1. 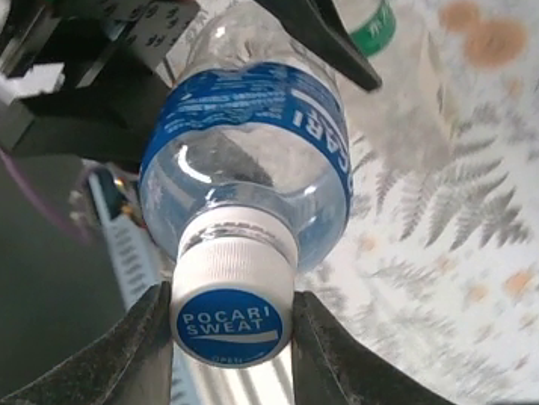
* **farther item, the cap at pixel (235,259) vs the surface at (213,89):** The surface at (213,89)
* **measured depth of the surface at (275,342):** 10.3 cm
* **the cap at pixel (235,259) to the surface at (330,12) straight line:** 14.6 cm
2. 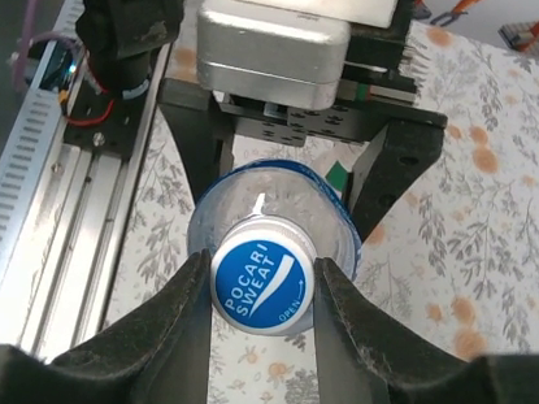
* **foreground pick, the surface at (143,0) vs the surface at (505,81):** The surface at (143,0)
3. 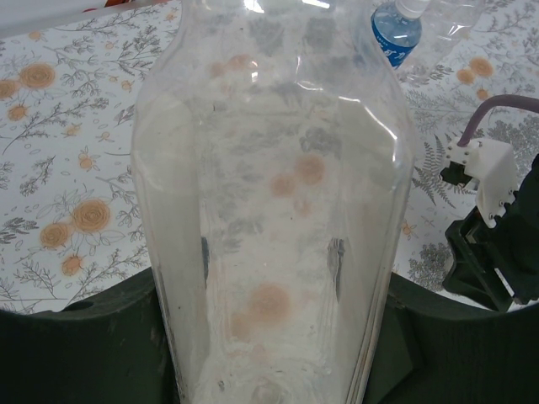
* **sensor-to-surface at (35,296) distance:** 33.3 cm
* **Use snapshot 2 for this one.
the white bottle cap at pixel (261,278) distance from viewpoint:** 13.3 cm
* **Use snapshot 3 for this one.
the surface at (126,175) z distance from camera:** 38.6 cm
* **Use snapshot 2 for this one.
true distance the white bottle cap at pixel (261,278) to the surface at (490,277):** 53.8 cm
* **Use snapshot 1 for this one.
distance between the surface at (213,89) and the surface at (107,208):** 46.4 cm
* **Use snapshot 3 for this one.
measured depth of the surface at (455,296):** 39.5 cm
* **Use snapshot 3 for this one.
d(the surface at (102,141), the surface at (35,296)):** 18.5 cm
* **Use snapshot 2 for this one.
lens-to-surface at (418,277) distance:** 57.1 cm
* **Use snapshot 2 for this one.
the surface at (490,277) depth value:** 59.9 cm
